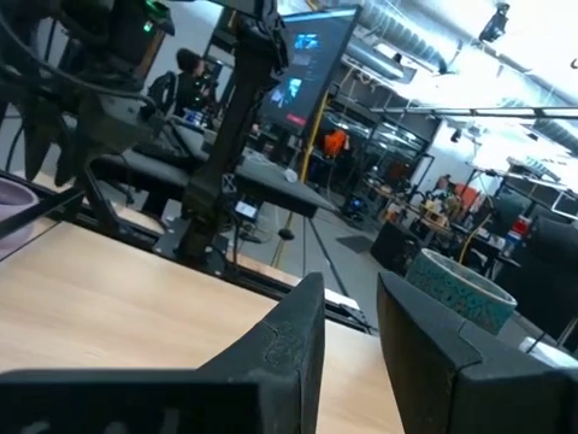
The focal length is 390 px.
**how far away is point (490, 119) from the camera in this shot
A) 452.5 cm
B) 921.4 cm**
A

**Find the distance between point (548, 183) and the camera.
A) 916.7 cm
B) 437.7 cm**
B

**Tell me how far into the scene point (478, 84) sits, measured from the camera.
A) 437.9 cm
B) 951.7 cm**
A

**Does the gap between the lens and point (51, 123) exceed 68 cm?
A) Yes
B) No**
B

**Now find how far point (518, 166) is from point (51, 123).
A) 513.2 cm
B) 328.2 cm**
A

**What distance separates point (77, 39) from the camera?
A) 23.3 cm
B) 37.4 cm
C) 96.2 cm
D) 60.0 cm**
B

